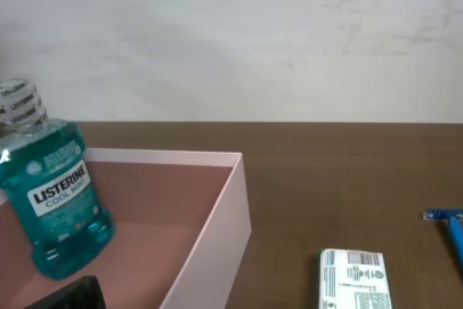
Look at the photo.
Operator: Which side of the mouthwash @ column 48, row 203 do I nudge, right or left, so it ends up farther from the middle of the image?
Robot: right
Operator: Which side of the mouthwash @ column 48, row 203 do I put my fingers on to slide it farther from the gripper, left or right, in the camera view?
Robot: right
